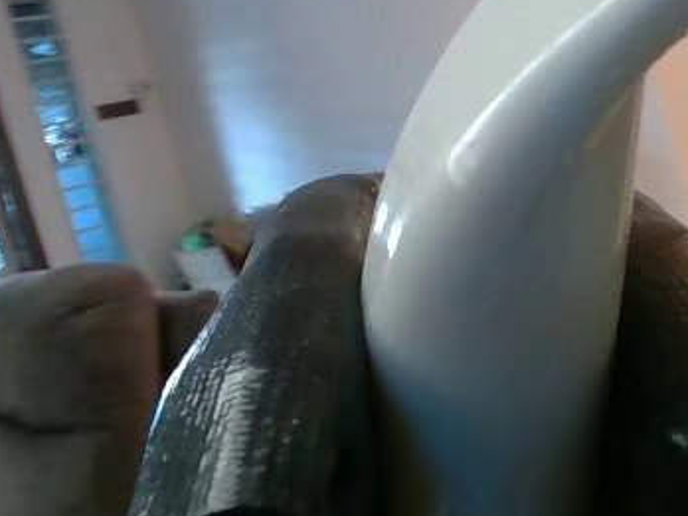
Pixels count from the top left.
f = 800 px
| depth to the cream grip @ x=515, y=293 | 5.7 centimeters |
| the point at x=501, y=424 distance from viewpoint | 6.2 centimeters |
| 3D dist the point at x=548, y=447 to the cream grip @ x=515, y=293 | 1.4 centimeters |
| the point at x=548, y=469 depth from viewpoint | 6.4 centimeters |
